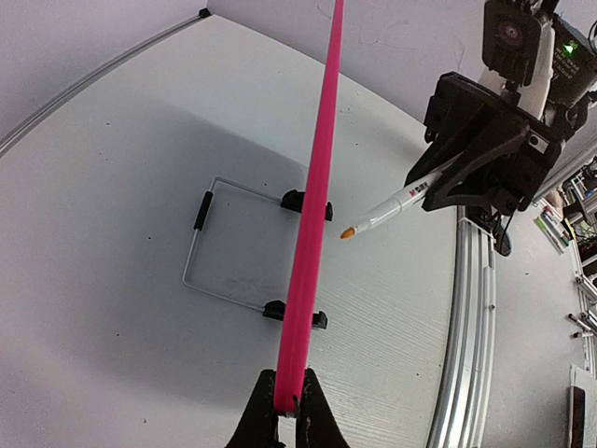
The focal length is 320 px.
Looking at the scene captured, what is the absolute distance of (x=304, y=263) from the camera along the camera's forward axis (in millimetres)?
76

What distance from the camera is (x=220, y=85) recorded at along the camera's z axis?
0.543 meters

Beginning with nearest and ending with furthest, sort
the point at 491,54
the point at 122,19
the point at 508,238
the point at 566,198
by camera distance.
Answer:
the point at 491,54, the point at 122,19, the point at 508,238, the point at 566,198

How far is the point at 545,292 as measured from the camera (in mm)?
557

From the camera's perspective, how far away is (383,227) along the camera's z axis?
48.6 centimetres

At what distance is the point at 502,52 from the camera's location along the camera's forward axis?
0.135m

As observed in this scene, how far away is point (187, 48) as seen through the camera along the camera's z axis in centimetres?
58.2

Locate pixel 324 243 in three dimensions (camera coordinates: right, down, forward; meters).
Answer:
(0.046, 0.034, 0.432)

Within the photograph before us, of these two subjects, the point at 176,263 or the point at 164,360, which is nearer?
the point at 164,360

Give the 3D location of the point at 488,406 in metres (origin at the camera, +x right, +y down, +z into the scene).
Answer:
(0.305, 0.290, 0.365)

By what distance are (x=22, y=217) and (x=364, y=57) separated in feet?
2.487

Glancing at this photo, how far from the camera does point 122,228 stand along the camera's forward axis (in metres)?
0.345

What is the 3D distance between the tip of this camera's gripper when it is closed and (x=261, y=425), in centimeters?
3.2

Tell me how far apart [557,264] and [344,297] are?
2.268 feet

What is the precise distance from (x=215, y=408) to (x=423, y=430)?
270 mm

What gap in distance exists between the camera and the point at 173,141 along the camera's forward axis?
0.437m

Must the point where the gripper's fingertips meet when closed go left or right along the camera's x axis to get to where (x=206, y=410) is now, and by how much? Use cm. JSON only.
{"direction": "left", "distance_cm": 8.6}

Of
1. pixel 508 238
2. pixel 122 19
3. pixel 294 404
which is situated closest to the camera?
pixel 294 404

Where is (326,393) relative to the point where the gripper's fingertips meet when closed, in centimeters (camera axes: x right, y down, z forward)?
(4.0, 14.7, 23.0)

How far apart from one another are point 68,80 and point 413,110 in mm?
776

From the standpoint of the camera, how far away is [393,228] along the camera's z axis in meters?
0.493

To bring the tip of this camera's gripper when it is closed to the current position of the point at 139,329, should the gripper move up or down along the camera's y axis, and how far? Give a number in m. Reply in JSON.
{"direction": "down", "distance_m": 0.065}

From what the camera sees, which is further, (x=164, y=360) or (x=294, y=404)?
(x=164, y=360)

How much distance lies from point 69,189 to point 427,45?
747 mm

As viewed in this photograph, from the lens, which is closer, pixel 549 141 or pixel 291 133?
pixel 549 141

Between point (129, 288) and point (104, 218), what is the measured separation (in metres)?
0.096

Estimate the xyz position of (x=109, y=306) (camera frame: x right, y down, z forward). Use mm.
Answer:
(-195, 95, 295)
